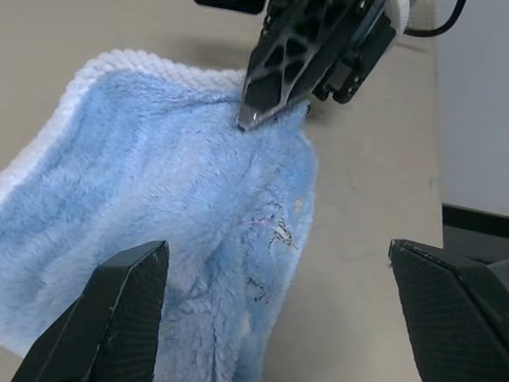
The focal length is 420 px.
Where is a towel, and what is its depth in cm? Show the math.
Pixel: (140, 167)
Edge pixels: (11, 163), (289, 280)
Size in pixels = √((289 − 11)² + (280 − 163)²) = 302 px
Actual size ≈ 12.7 cm
Distance from the camera = focal length × actual size ÷ size in pixels = 420 × 12.7 ÷ 302 = 17.7 cm
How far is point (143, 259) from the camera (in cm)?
8.6
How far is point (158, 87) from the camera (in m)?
0.200
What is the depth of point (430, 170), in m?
0.233
